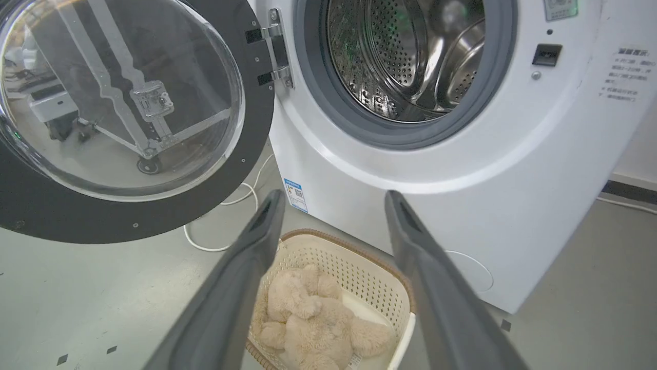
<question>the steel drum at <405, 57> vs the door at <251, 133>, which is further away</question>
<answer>steel drum</answer>
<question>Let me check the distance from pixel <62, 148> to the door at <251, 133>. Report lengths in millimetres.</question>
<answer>271</answer>
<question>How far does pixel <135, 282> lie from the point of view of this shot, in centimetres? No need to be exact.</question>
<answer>69</answer>
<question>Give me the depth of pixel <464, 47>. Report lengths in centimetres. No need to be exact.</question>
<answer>61</answer>
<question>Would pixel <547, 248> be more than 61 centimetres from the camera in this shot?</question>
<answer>No.</answer>
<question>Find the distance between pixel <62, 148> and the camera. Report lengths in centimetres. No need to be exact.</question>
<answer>32</answer>
